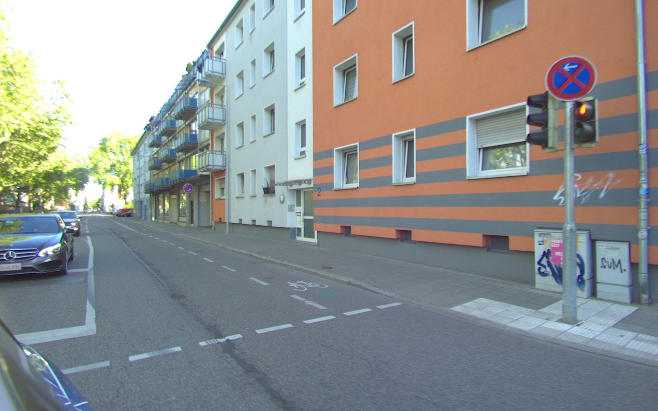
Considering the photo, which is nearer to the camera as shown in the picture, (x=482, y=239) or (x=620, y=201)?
(x=620, y=201)

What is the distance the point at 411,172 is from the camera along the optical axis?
9.61 meters

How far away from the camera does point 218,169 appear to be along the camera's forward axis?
67.8 feet

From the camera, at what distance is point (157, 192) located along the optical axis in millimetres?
37963

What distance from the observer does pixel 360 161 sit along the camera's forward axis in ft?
34.2

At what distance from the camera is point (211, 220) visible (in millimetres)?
23182

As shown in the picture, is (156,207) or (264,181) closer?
(264,181)

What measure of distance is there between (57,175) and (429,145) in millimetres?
67139

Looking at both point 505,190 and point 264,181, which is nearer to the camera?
point 505,190

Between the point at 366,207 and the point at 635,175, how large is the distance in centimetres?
616

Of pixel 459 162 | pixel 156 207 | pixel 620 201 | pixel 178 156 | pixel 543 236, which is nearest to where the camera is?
pixel 620 201

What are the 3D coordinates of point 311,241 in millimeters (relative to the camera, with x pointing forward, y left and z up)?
(13673, 519, -1462)

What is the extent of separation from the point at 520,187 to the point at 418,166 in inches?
132

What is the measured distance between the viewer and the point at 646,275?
5.23 meters

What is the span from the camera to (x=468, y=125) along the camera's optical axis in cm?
751

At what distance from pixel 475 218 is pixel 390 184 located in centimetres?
269

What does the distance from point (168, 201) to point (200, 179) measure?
1989 cm

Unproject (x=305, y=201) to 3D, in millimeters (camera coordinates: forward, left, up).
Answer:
(14178, 756, 118)

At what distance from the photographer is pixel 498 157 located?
7457 mm

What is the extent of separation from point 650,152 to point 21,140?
52.5m

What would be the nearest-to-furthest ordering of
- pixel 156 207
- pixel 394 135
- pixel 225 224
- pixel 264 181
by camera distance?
pixel 394 135 < pixel 264 181 < pixel 225 224 < pixel 156 207

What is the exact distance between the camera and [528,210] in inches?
255

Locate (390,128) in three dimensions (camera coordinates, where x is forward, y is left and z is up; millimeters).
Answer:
(9491, -1835, 2036)
